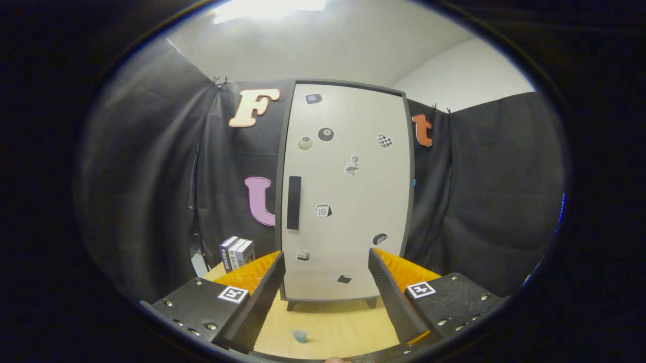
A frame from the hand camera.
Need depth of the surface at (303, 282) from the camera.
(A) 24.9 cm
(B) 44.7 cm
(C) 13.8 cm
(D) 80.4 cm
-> B
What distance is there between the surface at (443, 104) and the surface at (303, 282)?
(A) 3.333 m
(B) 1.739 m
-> B
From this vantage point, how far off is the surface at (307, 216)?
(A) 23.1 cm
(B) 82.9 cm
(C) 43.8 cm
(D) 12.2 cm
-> C
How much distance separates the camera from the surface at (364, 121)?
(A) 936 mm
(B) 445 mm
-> B
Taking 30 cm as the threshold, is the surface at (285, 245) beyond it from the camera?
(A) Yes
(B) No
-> A
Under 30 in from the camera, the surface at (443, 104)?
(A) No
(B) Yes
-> A
